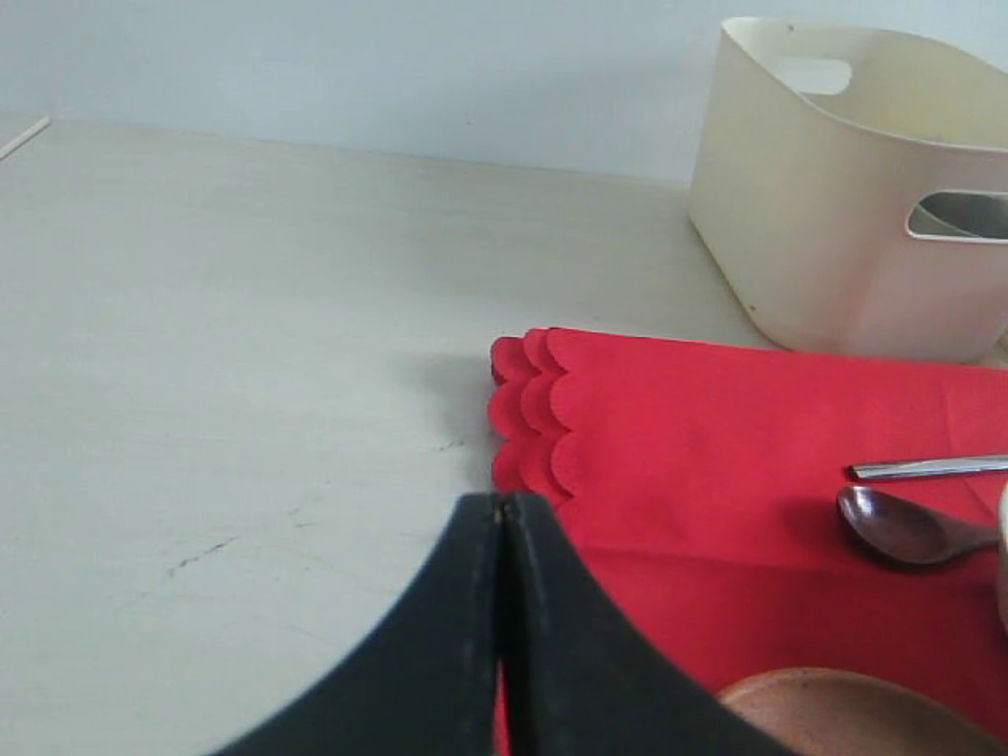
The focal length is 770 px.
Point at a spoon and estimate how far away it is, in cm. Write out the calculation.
Location: (911, 534)
Edges: (839, 511), (968, 552)
Size in pixels = sqrt((968 - 839)^2 + (552 - 511)^2) = 135 px
True size: about 6.0 cm
Depth = focal length * true size / size in pixels = 770 * 6.0 / 135 = 34.2 cm
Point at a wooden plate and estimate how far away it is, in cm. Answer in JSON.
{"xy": [824, 712], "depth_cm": 27.8}
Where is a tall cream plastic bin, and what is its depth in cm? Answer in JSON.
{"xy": [810, 180], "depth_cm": 42.5}
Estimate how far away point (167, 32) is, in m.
0.621
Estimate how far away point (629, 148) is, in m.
0.666
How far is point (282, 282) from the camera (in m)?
0.492
